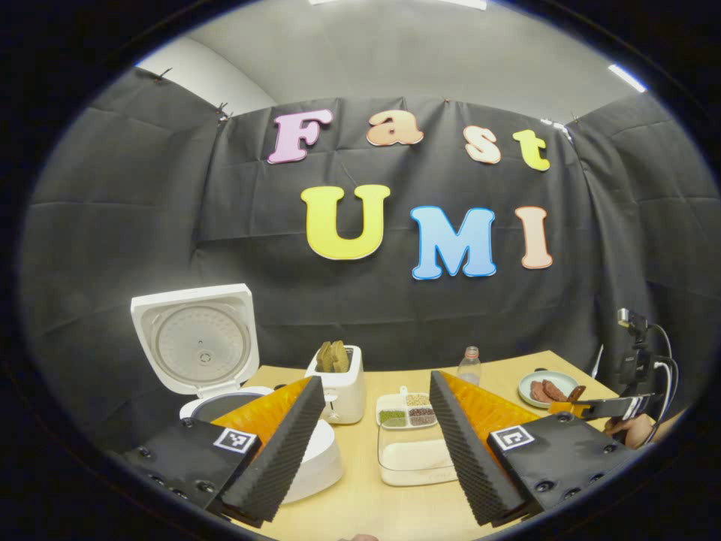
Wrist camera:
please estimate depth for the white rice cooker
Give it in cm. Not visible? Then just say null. I'd estimate 44.7 centimeters.
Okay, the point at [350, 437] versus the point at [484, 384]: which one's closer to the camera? The point at [350, 437] is closest.
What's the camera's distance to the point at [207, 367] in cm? The depth is 41.8 centimeters.
